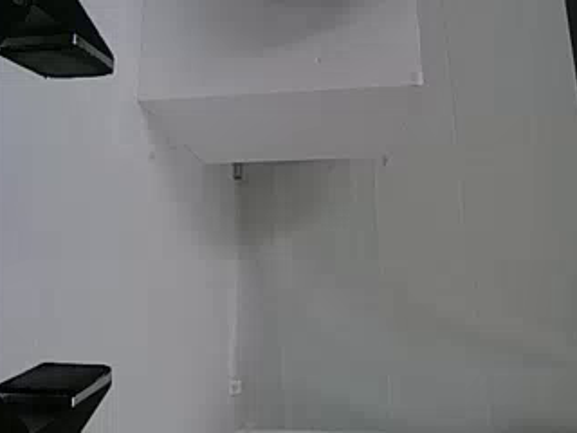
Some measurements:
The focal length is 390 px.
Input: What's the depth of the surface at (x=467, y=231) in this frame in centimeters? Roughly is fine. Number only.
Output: 100
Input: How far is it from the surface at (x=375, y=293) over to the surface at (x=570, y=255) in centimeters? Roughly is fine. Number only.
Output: 51
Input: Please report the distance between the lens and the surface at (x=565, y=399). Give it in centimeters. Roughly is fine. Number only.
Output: 90
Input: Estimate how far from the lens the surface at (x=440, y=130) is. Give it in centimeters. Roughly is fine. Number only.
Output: 107
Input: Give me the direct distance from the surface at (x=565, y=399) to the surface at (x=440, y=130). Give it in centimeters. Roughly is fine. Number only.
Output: 74
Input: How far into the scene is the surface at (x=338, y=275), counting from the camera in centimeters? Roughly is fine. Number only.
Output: 101
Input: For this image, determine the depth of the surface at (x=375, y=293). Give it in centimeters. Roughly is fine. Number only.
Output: 99
